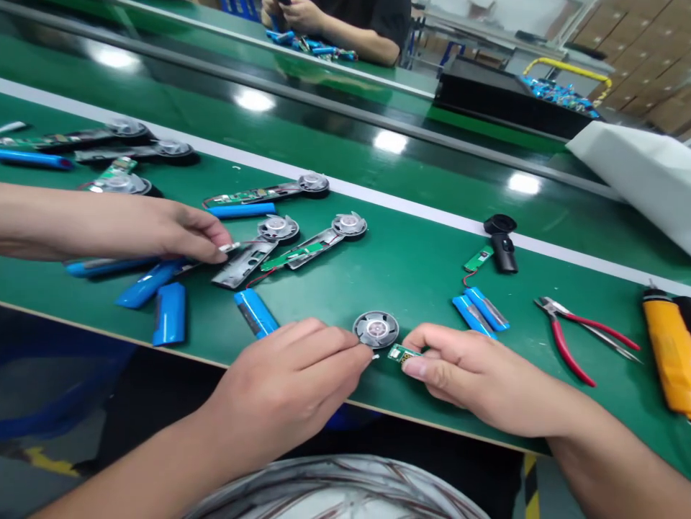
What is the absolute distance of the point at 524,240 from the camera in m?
0.303

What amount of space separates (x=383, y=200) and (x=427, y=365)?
0.291 m

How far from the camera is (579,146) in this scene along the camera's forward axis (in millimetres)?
489

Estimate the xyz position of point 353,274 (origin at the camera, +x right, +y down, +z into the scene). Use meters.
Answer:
(0.011, 0.024, 0.271)

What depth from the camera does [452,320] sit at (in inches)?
9.32

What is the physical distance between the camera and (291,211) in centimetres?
32.4

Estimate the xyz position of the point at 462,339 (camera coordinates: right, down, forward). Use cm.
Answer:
(8.9, 8.1, 15.8)

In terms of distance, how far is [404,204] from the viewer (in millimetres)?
339

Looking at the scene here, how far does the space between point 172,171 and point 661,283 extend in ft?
2.449

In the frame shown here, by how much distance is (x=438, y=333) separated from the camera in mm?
170

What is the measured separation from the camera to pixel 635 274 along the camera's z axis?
0.273 m

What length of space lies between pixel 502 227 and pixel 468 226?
0.049m

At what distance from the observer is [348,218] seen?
10.90 inches

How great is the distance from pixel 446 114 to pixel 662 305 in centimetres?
78.8

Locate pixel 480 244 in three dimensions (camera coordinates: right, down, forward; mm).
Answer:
(199, -29, 298)

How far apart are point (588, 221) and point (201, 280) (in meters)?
0.847

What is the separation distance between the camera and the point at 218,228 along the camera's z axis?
25.6 centimetres
